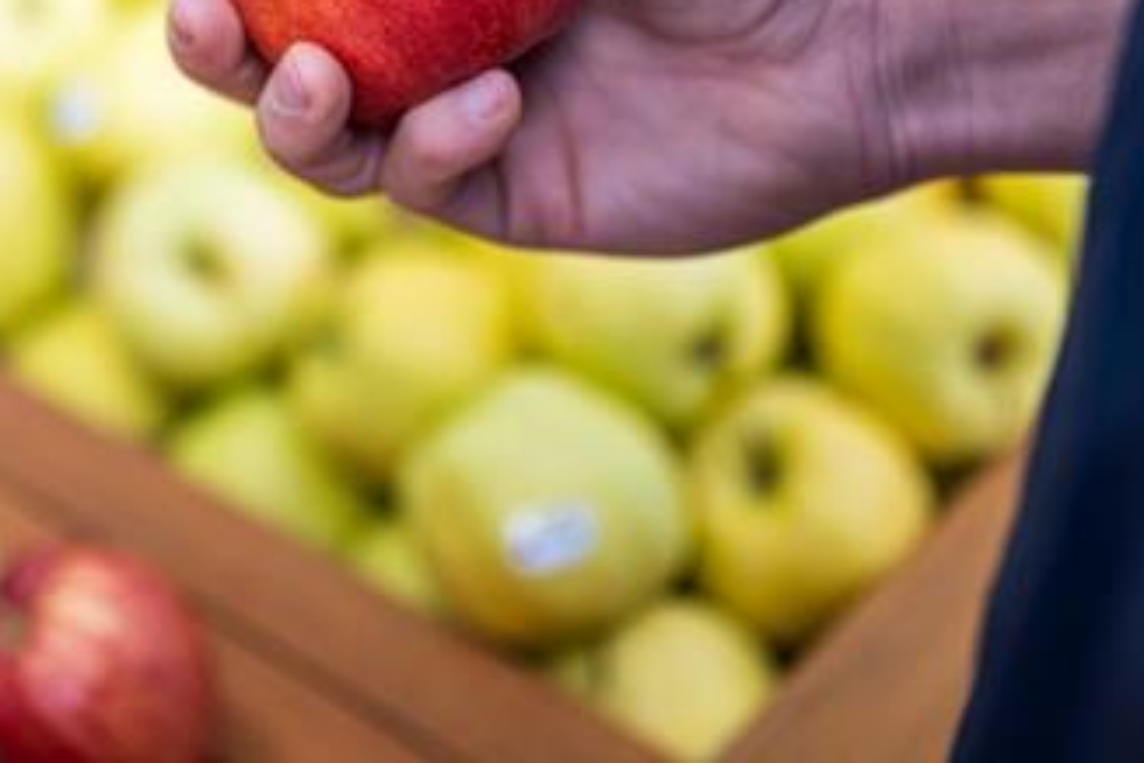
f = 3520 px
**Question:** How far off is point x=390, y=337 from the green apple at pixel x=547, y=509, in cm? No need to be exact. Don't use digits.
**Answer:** Eight centimetres

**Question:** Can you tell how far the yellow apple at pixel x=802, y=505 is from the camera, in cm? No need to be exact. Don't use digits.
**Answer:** Ninety-four centimetres

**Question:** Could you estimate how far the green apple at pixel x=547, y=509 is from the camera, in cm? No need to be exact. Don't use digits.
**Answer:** Ninety-two centimetres

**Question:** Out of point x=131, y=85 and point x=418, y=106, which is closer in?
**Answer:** Point x=418, y=106

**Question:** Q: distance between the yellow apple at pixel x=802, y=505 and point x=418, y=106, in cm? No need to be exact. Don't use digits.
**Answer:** Twenty-two centimetres

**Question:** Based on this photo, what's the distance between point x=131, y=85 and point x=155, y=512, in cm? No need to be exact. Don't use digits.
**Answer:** Nineteen centimetres

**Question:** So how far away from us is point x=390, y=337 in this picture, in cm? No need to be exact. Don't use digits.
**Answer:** Ninety-eight centimetres

